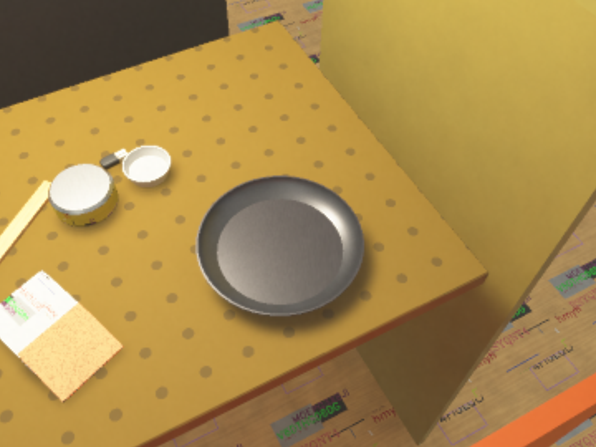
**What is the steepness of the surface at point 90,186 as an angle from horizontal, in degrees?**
0

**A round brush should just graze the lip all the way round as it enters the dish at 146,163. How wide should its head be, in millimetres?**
63

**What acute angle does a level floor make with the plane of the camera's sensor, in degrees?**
36

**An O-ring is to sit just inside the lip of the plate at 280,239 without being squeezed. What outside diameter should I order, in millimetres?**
204

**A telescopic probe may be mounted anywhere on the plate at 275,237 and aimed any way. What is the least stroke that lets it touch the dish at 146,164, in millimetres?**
91

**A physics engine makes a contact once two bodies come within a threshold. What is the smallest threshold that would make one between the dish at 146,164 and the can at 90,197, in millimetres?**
18

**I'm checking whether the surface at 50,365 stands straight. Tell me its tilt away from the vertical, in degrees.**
78

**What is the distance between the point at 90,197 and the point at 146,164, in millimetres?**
104

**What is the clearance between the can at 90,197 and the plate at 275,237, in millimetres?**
127

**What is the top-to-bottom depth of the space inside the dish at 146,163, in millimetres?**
15

